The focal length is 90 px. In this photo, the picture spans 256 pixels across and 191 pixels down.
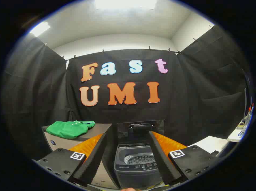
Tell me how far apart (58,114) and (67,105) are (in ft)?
0.78

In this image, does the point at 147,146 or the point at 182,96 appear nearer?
the point at 147,146

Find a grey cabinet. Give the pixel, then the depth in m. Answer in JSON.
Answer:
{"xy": [99, 127], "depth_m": 0.518}

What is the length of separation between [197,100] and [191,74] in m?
0.48

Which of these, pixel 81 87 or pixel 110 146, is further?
pixel 81 87

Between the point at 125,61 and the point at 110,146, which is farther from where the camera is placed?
the point at 125,61

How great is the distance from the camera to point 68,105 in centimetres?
114.0

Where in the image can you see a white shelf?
(235,136)

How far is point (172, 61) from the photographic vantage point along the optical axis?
4.169 feet

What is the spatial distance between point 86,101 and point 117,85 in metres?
0.54

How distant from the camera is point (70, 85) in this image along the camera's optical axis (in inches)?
47.97

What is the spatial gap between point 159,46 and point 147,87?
1.13 metres

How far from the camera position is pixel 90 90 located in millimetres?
1215

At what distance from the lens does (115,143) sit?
2.061ft

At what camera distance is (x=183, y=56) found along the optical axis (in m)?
1.23

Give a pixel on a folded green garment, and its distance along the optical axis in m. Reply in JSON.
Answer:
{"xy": [69, 129], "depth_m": 0.370}

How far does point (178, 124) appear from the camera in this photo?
1.08 meters

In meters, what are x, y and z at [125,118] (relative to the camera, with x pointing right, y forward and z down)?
(-0.037, 1.141, 0.361)

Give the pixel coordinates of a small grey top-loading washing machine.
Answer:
(138, 165)

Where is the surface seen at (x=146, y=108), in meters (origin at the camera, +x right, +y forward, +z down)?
(0.256, 1.153, 0.200)

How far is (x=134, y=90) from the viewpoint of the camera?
3.926ft
